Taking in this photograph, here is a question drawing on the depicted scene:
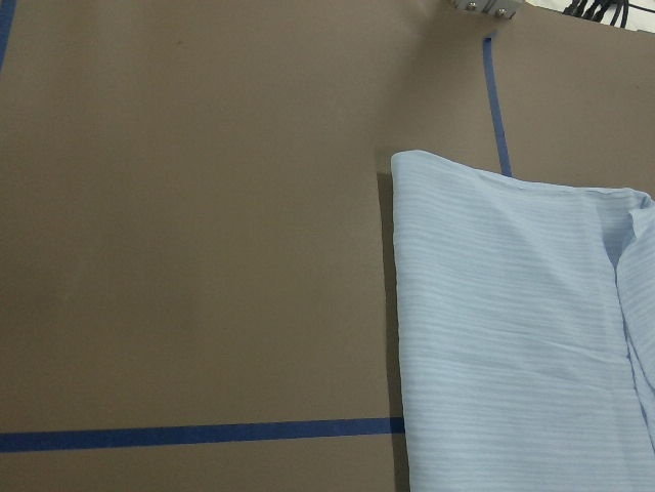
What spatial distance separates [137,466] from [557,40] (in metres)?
0.523

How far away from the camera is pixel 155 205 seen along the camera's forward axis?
318mm

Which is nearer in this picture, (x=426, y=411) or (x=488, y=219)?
(x=426, y=411)

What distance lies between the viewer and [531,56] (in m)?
0.464

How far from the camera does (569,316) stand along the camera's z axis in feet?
1.243

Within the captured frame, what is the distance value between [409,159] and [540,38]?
0.759ft

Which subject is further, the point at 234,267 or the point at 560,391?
the point at 560,391

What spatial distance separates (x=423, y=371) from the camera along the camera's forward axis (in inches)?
12.83

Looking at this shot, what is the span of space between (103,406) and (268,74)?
263 millimetres

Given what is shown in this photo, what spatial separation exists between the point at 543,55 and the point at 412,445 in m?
0.390

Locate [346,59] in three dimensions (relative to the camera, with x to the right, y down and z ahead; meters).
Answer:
(0.016, -0.159, 0.401)

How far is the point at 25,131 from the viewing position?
31.1 cm

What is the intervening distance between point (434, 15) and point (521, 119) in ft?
0.417

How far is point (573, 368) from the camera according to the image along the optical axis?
36.3 cm

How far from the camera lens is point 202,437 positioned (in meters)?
0.280

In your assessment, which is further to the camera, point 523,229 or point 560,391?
point 523,229

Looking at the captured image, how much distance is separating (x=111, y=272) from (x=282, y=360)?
0.121 metres

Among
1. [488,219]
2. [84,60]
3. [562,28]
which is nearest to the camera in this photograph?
[84,60]

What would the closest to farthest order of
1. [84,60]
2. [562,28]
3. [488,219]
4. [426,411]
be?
[426,411], [84,60], [488,219], [562,28]

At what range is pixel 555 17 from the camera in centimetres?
49.4

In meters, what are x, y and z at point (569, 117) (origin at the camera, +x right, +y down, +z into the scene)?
(0.229, -0.125, 0.451)

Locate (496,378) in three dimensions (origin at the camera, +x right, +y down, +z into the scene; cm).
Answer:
(12.1, 9.3, 34.2)

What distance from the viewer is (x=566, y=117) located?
0.450 m
